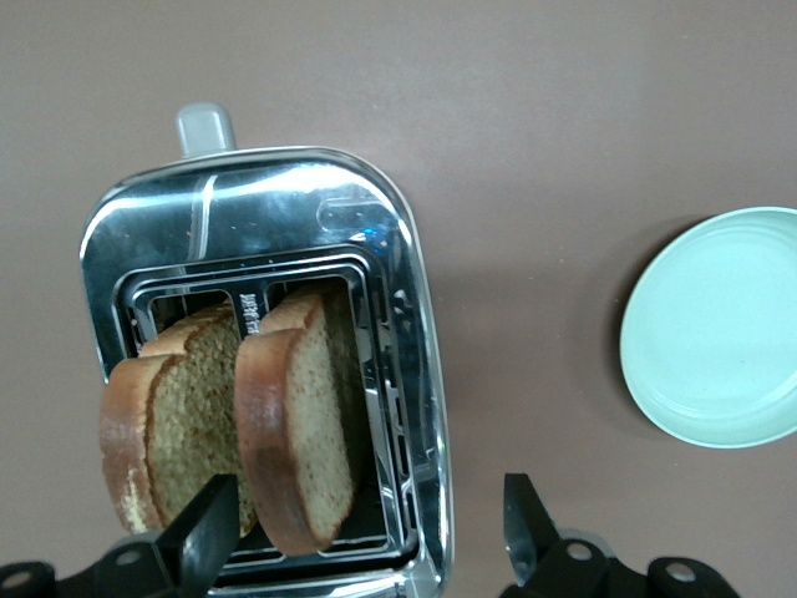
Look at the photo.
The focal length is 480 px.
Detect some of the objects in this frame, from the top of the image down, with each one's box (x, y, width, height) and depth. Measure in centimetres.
1. silver metal toaster: [80, 103, 373, 495]; 19.9 cm
2. mint green plate: [620, 207, 177, 241]; 39.5 cm
3. bread slice: [234, 282, 137, 274]; 18.7 cm
4. bread slice: [100, 304, 155, 230]; 18.7 cm

